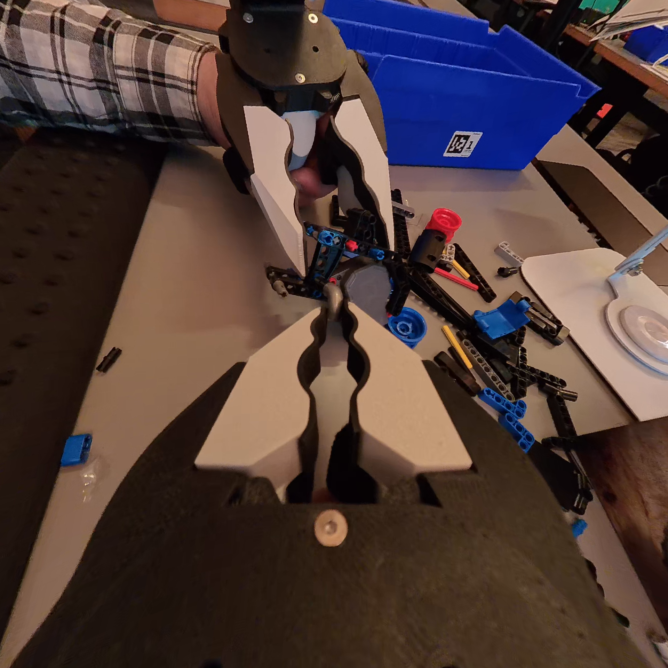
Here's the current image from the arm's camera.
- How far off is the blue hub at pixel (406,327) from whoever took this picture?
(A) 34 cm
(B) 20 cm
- B
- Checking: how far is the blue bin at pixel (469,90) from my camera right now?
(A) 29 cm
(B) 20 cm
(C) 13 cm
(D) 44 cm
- A
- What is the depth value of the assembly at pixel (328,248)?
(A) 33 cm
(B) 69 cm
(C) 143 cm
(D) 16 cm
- D
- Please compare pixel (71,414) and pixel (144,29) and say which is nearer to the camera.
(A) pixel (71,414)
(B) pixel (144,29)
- A
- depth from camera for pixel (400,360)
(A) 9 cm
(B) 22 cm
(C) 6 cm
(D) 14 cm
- A
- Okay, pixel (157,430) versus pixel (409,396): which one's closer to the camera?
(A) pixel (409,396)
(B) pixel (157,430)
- A
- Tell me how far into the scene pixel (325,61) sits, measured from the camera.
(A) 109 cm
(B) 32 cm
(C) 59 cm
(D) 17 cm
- D
